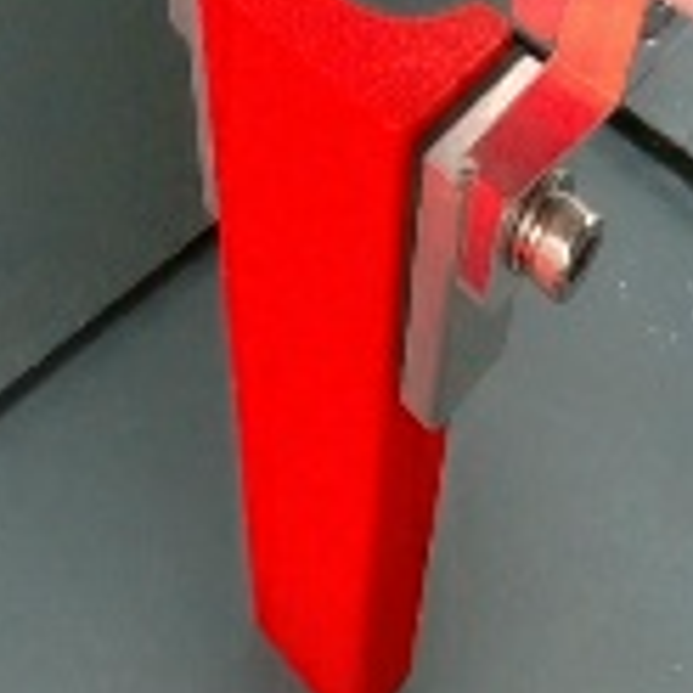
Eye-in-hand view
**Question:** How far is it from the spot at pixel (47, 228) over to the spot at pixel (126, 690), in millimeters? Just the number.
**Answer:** 112

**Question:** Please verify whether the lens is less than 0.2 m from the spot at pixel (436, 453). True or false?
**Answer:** True

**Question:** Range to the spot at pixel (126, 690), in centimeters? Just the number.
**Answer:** 22.5

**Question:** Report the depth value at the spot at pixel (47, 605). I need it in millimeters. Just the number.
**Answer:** 237

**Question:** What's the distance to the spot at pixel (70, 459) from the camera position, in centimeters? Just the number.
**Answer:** 26.1

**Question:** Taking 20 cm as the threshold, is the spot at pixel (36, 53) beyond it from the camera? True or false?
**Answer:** True

